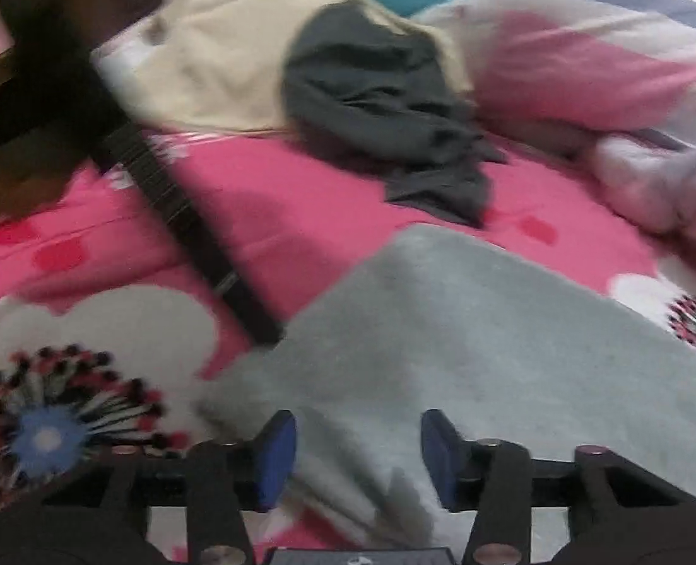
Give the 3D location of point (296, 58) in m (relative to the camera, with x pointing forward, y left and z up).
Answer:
(0.491, 0.060, 0.255)

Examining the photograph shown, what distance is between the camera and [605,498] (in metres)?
0.064

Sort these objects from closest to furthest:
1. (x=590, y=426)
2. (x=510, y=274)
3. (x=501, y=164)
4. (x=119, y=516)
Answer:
(x=119, y=516), (x=590, y=426), (x=510, y=274), (x=501, y=164)

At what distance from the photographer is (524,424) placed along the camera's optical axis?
218mm

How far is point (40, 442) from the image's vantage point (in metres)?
0.174

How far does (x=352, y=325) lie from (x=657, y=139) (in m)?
0.493

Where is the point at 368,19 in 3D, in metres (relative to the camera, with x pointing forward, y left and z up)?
(0.521, -0.022, 0.329)

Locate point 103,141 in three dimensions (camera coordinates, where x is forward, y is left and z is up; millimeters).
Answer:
(140, 83, 49)

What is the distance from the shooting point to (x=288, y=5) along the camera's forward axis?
21.31 inches

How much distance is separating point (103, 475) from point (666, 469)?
0.253 metres

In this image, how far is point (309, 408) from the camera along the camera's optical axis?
0.702ft

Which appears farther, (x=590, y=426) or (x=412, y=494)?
(x=590, y=426)

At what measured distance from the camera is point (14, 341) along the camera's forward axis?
215 mm

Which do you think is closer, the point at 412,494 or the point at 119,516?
the point at 119,516

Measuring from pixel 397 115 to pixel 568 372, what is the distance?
31.4 centimetres

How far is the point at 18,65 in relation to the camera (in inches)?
4.73

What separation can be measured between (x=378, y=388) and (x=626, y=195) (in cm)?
43.5

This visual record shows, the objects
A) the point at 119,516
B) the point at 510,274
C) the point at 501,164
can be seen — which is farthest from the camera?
the point at 501,164

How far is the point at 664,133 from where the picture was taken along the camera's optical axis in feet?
1.550

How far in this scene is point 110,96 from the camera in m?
0.134

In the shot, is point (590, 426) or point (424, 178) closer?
point (590, 426)

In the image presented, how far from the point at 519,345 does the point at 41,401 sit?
260 mm

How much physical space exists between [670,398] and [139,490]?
0.277 metres
